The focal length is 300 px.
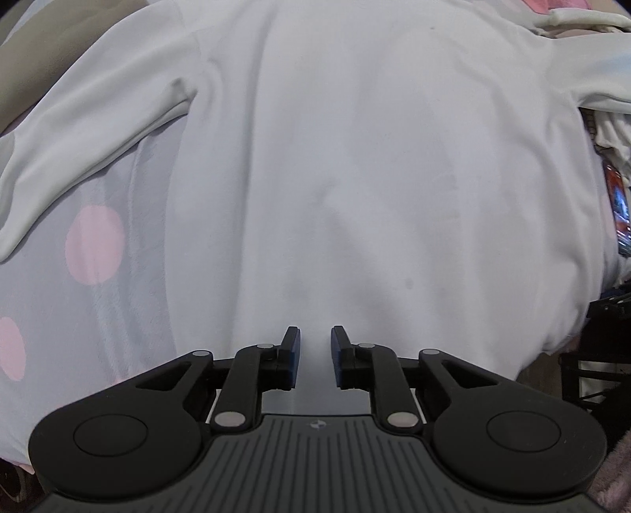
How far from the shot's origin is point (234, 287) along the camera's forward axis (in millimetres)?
194

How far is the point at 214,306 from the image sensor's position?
0.191m

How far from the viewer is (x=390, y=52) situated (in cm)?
25.1

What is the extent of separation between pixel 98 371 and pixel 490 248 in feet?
1.136

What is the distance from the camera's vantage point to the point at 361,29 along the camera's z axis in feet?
0.840

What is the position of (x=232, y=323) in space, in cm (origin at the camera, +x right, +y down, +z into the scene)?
(-5.6, 4.0, 19.0)

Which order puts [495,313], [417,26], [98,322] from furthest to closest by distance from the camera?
[417,26]
[495,313]
[98,322]

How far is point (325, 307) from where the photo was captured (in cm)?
19.9

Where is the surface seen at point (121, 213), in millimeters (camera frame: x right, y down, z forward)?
(-159, -42, 201)

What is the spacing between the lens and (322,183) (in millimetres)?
212

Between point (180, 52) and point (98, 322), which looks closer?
point (98, 322)

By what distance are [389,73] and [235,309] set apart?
0.261m

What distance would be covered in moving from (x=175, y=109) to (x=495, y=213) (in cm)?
30.3

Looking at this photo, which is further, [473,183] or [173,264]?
[473,183]

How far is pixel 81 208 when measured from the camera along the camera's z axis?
0.650ft

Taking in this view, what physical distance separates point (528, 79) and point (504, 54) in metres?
0.055

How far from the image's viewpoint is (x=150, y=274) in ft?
0.639

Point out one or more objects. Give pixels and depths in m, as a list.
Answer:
- white long-sleeved sweatshirt [355,158]: 0.219 m
